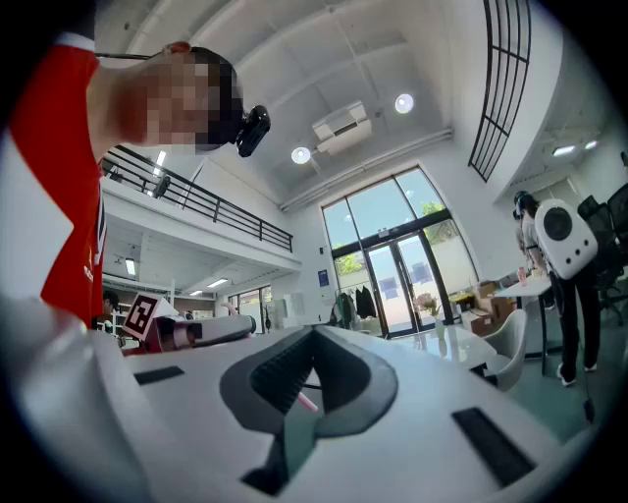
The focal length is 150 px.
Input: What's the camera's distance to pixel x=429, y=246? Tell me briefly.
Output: Approximately 10.5 feet.
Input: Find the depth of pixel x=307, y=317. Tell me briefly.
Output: Depth: 13.3 feet.
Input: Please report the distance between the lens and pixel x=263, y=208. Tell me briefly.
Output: About 15.0 feet from the camera.
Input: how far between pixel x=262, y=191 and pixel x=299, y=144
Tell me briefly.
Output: Roughly 6.5 feet.
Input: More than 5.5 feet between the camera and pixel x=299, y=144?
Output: yes
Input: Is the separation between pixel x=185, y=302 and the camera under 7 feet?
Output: no
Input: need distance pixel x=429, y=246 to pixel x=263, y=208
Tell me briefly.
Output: Around 16.2 feet.
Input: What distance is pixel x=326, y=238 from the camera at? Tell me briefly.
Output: Approximately 14.7 feet.
